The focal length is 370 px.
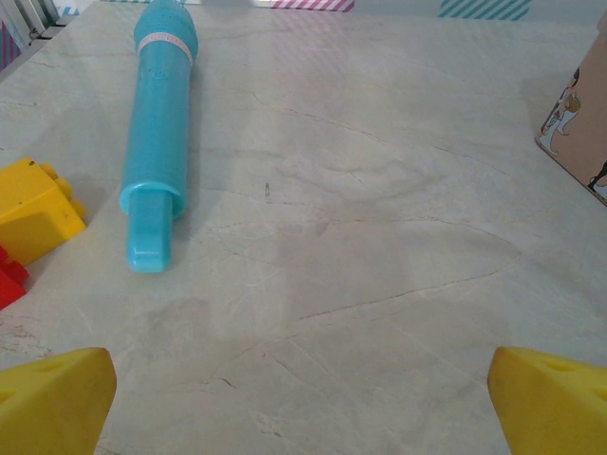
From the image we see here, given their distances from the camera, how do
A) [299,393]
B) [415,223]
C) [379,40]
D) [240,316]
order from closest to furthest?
[299,393]
[240,316]
[415,223]
[379,40]

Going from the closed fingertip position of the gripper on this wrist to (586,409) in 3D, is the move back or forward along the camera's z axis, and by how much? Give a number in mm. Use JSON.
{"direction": "back", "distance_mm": 29}

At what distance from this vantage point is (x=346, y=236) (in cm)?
19.4

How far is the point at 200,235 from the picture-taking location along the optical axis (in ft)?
0.633

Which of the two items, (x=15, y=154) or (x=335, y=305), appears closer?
(x=335, y=305)

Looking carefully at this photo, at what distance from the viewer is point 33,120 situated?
0.256m

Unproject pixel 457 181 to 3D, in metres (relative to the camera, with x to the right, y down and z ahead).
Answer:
(0.095, -0.028, 0.221)

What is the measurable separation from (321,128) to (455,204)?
10.1cm

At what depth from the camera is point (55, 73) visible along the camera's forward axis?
0.973 ft

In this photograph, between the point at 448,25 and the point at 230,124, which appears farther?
the point at 448,25

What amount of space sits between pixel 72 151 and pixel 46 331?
125 mm

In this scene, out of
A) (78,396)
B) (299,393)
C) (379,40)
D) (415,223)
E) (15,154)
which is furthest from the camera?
(379,40)

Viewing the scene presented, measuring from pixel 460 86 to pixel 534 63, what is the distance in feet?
0.272

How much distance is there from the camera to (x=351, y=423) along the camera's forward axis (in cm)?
13.9

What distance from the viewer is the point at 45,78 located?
0.291m

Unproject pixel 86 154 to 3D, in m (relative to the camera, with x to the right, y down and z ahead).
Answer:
(-0.133, -0.046, 0.232)

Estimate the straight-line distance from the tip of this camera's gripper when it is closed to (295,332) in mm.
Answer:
69

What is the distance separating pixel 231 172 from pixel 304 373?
0.125 metres

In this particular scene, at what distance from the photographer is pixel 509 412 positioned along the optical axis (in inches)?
3.37

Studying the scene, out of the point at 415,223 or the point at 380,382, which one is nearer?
the point at 380,382

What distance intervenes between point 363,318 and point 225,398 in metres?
0.066

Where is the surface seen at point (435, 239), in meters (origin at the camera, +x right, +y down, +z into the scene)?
(0.072, 0.006, 0.193)

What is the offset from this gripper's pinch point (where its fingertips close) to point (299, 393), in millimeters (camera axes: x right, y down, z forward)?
(0, 29, 52)

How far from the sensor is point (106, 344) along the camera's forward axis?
156 millimetres

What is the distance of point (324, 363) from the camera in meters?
0.153

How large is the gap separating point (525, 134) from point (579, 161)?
4.3cm

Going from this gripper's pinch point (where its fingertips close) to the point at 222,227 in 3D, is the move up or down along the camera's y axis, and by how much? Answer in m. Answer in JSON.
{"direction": "up", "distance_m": 0.036}
